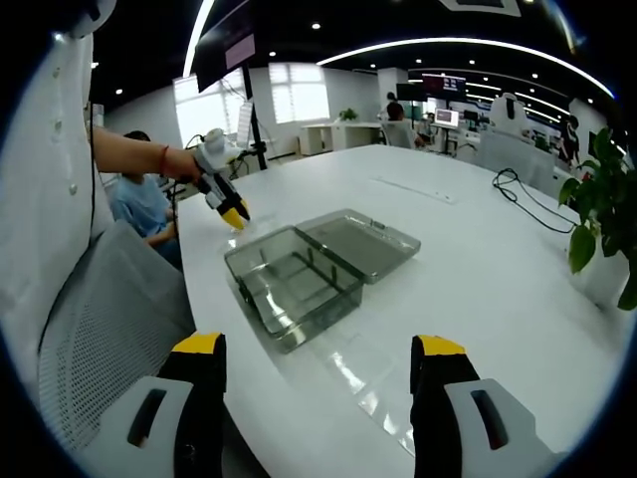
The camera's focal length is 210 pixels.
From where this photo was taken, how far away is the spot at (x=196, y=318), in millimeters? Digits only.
239
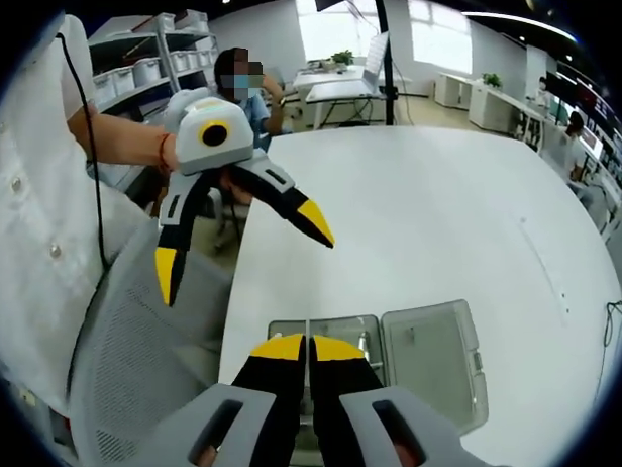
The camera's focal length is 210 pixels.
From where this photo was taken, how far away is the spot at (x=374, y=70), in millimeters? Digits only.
599
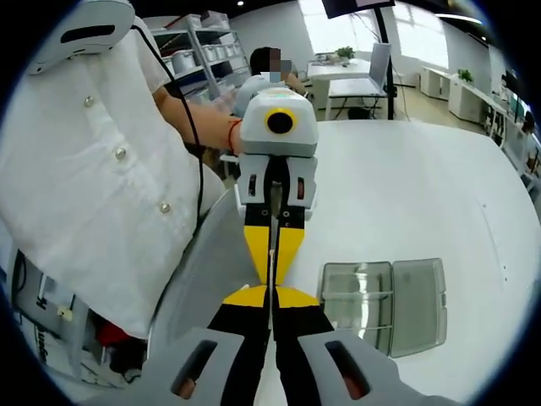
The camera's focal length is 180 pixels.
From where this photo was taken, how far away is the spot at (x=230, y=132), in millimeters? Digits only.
253
